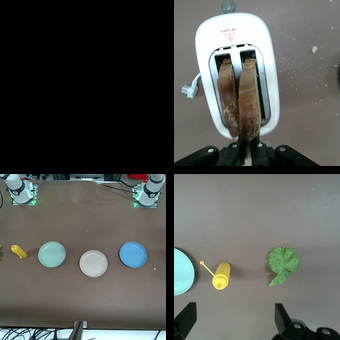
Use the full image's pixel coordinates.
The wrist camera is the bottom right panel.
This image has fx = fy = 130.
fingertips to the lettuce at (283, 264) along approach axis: 351 millimetres.
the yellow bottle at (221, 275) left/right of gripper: Left.
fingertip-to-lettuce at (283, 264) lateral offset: Right 158 millimetres.
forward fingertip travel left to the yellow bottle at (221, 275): 233 millimetres.
